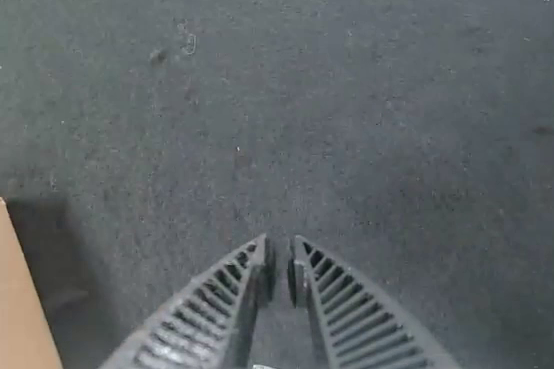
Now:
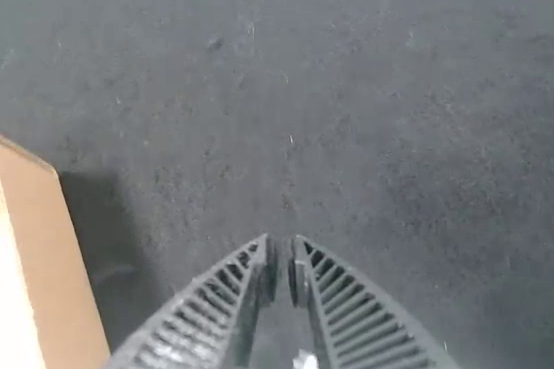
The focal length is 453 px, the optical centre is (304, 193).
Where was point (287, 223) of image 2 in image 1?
[240, 233]
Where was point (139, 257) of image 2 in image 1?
[93, 280]
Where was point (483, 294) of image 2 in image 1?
[434, 287]
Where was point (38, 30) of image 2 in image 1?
out of view
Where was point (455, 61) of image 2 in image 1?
[394, 59]
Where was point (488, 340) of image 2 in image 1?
[441, 332]
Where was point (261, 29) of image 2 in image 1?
[201, 38]
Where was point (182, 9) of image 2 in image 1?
[121, 23]
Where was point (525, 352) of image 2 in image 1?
[477, 341]
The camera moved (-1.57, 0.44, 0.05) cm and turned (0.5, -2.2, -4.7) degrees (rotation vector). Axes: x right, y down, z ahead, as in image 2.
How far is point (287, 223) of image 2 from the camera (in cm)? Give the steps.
Same point in image 1: (240, 233)
Lens distortion: small
Corrected for the turn = (240, 233) rotated by (-0.5, 2.2, 4.7) degrees = (254, 232)
Disparity in x = 254 - 287 = -33 px
Pixels from centre = 254 - 304 = -50 px
Depth = (focal length * move right - pixels from centre * move ahead) / disparity = (453 * (-1.57) - (-50) * 0.05) / (-33) = (-711.21 - (-2.5)) / (-33) = -708.71 / (-33) = 21.5 cm
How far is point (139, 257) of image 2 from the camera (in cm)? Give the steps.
Same point in image 1: (93, 280)
Lens distortion: small
Corrected for the turn = (93, 280) rotated by (-0.5, 2.2, 4.7) degrees = (107, 266)
Disparity in x = 107 - 139 = -32 px
Pixels from centre = 107 - 304 = -197 px
Depth = (focal length * move right - pixels from centre * move ahead) / disparity = (453 * (-1.57) - (-197) * 0.05) / (-32) = (-711.21 - (-9.85)) / (-32) = -701.36 / (-32) = 21.9 cm
